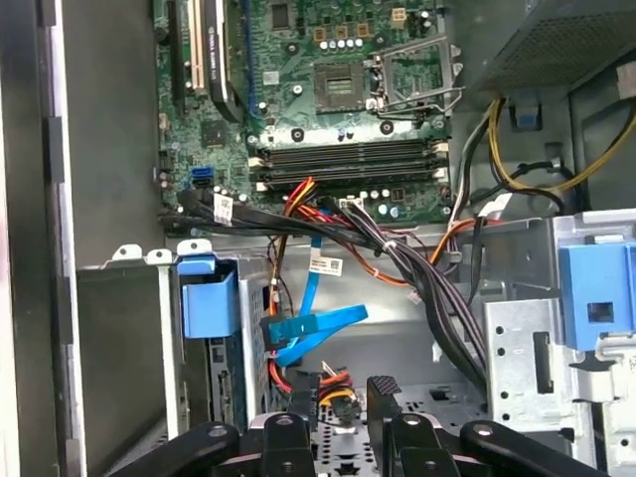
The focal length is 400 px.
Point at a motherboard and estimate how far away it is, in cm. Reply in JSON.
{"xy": [283, 91], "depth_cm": 33.4}
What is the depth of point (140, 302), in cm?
29.4
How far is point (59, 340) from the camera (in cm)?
18.2
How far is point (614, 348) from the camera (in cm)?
17.7
